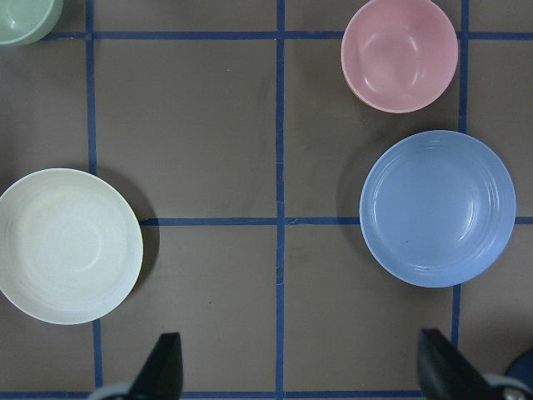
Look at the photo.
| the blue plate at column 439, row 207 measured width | 7.8 inches |
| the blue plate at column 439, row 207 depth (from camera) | 20.1 inches |
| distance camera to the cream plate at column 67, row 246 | 20.0 inches |
